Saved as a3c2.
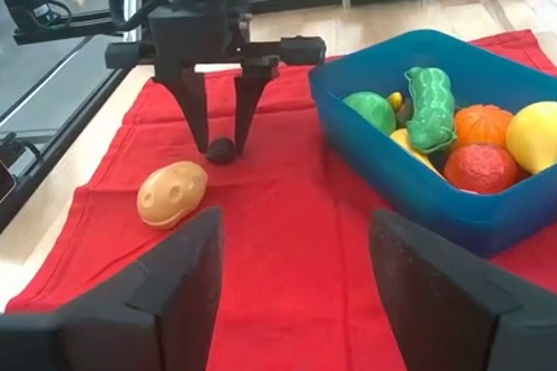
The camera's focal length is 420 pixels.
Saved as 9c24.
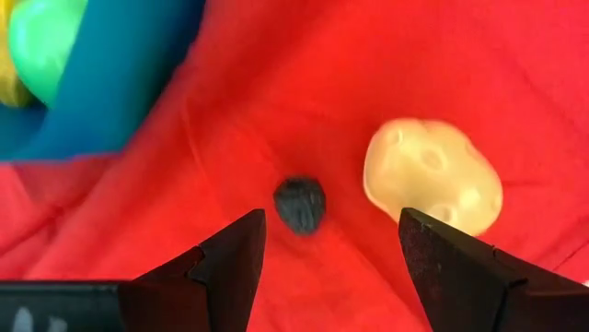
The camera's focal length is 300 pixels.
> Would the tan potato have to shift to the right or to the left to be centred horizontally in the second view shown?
left
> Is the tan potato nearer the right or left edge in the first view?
left
